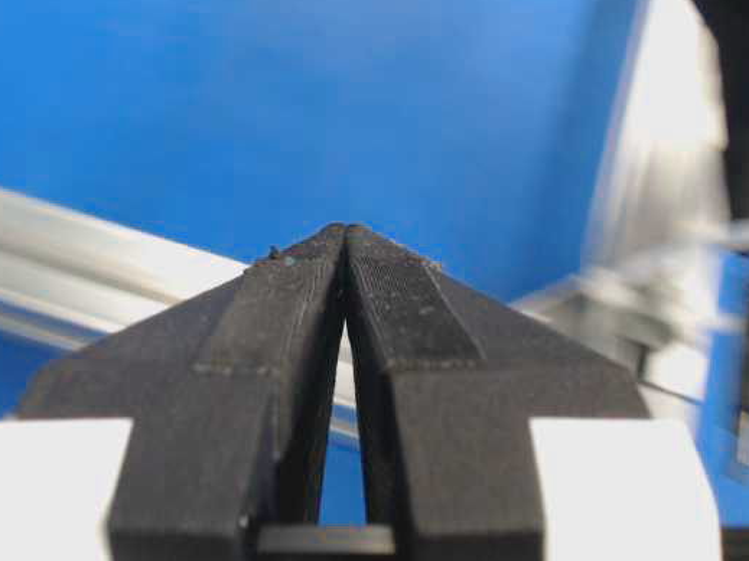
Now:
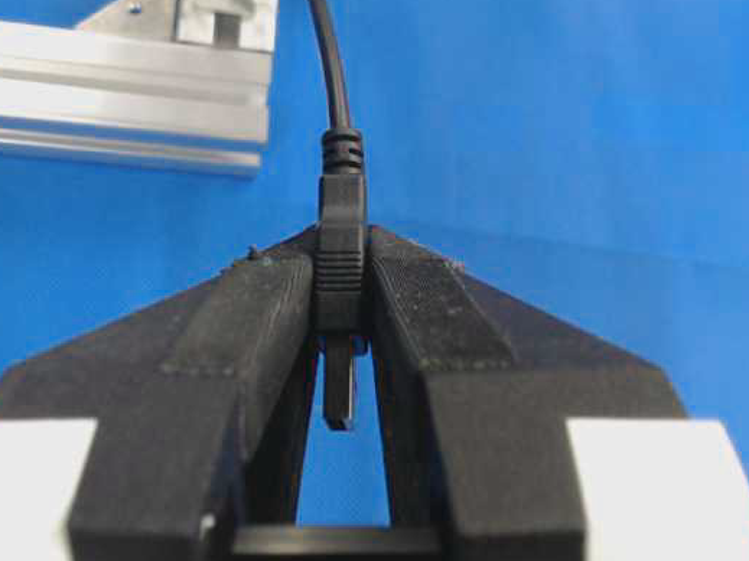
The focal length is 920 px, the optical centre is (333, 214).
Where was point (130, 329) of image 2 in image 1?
on the gripper
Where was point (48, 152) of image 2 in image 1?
hidden
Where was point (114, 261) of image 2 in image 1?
out of view
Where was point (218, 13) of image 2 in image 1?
[631, 341]
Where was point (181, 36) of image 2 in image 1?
hidden
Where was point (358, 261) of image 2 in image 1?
moved
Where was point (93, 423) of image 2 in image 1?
on the gripper
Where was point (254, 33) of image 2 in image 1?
[672, 372]
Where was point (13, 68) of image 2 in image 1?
hidden
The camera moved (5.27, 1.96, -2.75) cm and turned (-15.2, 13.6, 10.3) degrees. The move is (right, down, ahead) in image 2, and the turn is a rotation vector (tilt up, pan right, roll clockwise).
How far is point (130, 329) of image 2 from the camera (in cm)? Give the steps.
Match in image 1: it moves with the camera, so can't triangulate
Depth ≈ 9.0 cm
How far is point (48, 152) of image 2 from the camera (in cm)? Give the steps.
Match in image 1: hidden, so can't triangulate
Depth ≈ 27.5 cm
